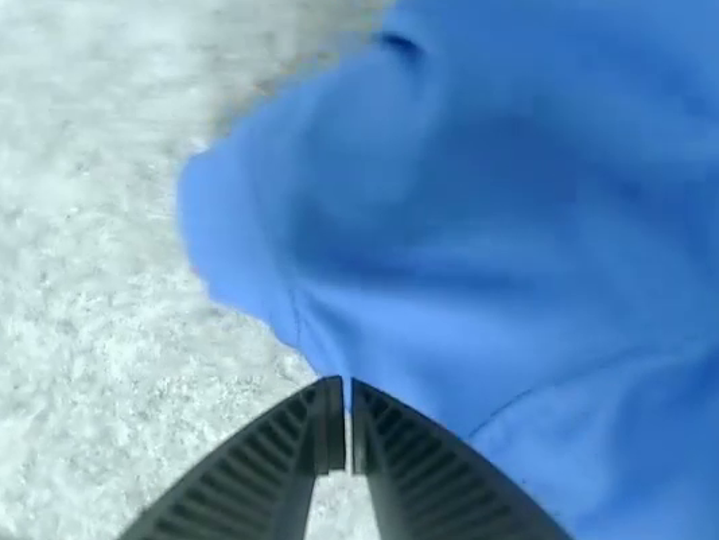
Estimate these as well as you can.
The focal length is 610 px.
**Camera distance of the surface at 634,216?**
15.5cm.

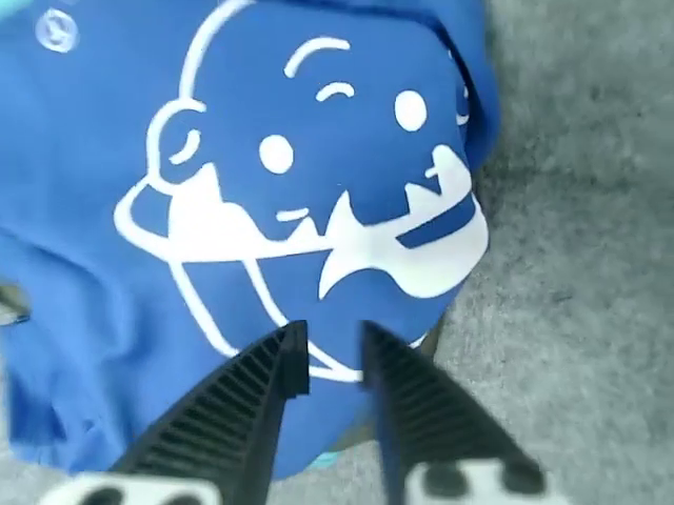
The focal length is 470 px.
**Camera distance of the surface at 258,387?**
10.3cm.

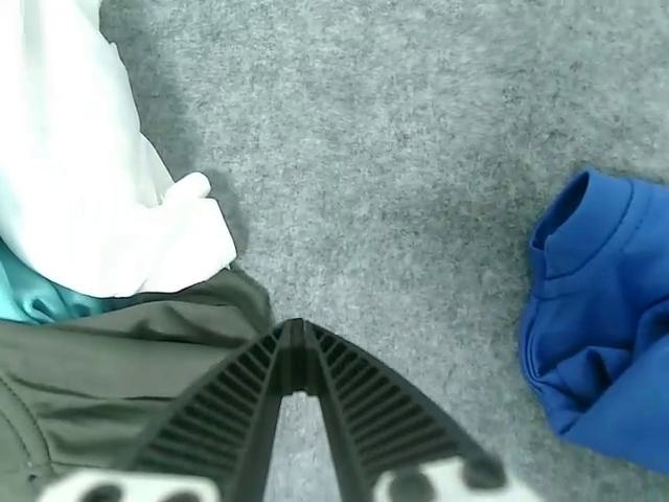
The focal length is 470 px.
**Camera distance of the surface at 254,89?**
23.9cm.

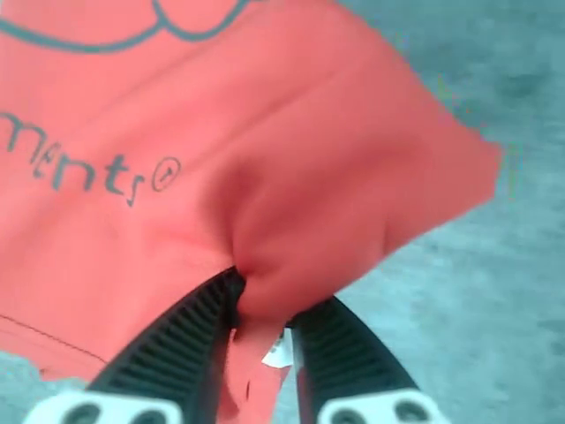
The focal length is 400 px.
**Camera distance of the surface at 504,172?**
15.0cm.

